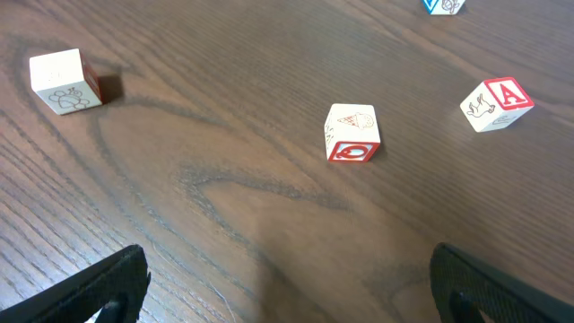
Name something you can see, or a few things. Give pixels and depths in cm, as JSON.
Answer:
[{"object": "plain pale cube", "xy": [65, 81], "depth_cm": 19.0}, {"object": "red-marked cube", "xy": [352, 133], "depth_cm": 19.0}]

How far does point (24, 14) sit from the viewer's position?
25.2 centimetres

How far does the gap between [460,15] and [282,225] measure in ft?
0.980

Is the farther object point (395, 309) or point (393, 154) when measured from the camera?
point (393, 154)

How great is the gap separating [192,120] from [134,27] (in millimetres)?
116

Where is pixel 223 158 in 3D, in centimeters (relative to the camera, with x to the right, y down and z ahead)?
(-4.3, -0.1, 20.5)

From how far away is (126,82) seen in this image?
0.228m

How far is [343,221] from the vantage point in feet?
0.630

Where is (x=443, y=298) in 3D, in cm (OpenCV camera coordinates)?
(4.6, 4.0, 8.4)

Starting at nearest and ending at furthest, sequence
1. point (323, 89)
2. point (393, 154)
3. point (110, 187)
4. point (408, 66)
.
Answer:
1. point (110, 187)
2. point (393, 154)
3. point (323, 89)
4. point (408, 66)

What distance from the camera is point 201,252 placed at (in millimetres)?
175

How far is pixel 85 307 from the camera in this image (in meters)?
0.071

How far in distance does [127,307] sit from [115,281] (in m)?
0.012

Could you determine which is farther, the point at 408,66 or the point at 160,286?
the point at 408,66

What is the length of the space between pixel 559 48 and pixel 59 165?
0.459 metres

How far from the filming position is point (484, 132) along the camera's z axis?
237mm

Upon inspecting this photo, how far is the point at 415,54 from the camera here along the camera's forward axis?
0.273 m

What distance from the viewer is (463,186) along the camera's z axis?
0.212 metres
